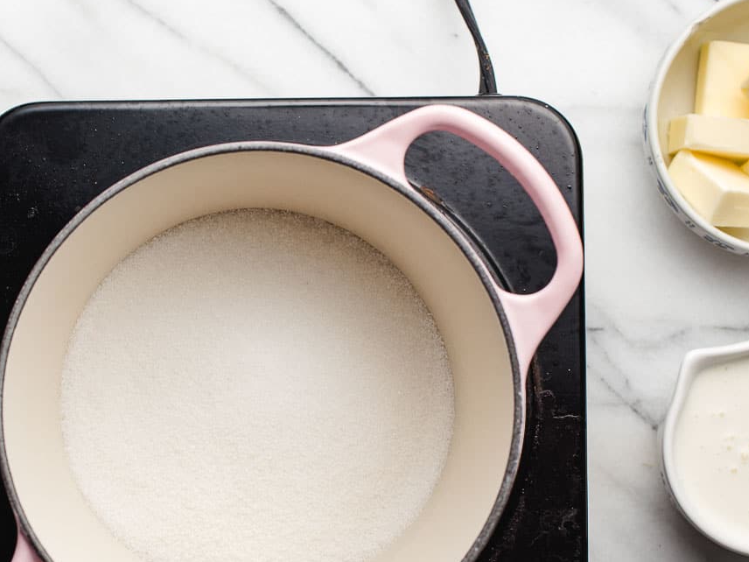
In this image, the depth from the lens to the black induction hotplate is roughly 18.6 inches.
